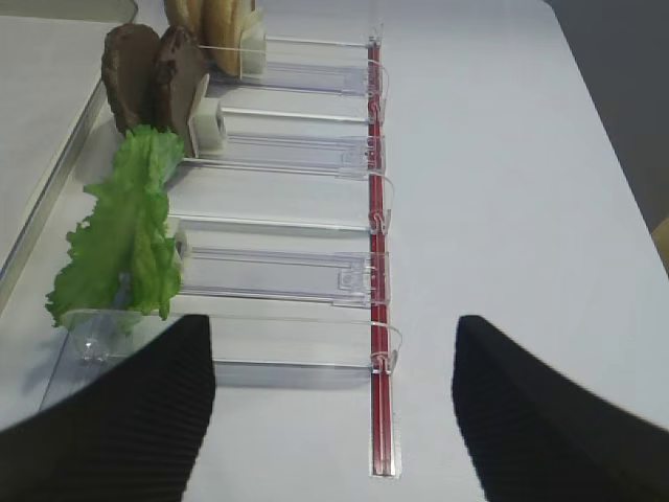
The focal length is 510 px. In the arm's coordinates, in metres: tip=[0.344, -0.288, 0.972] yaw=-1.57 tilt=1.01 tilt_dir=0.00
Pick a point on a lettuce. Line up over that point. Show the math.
Lettuce: pixel (121, 240)
Going straight down, the gripper lands at: (332, 486)
Gap right in the image: about -0.109 m
Gap up in the image: about 0.101 m
Image right, in the arm's axes = (cos(yaw), sin(yaw)) = (cos(-1.57), sin(-1.57)) = (0.001, -1.000)
Image up, in the arm's axes = (-sin(yaw), cos(yaw)) = (1.000, 0.001)
Move = gap right * image right + gap up * image up = -0.109 * (0.001, -1.000) + 0.101 * (1.000, 0.001) = (0.101, 0.109) m
Goal = tip + move = (0.344, -0.288) + (0.101, 0.109) = (0.445, -0.179) m
Distance to move = sqrt(0.101^2 + 0.109^2) = 0.149 m
Already lined up (within 0.02 m)? 0.149 >= 0.02, so no
